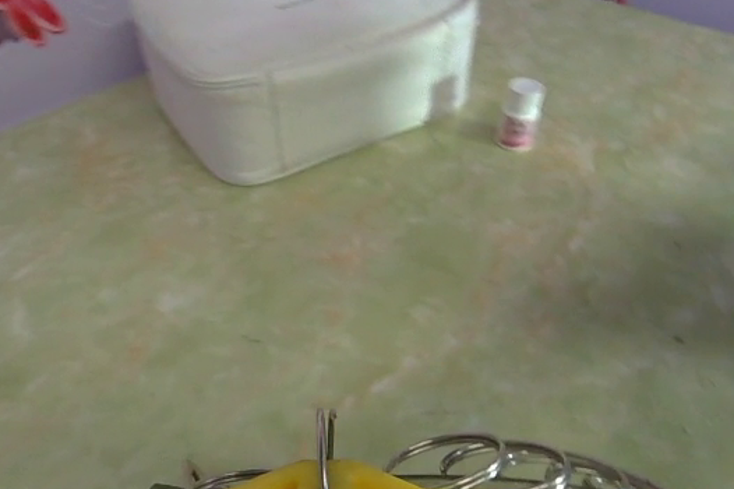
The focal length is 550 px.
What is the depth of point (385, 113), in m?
0.450
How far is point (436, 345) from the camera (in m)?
0.325
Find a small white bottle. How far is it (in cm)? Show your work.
Pixel: (521, 112)
Edges: (513, 150), (528, 79)
Apparent size = √((528 - 513)² + (150 - 79)²) = 73 px
Real size ≈ 5.6 cm
Depth = focal length × real size / apparent size = 550 × 5.6 / 73 = 42.2 cm
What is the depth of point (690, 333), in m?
0.320
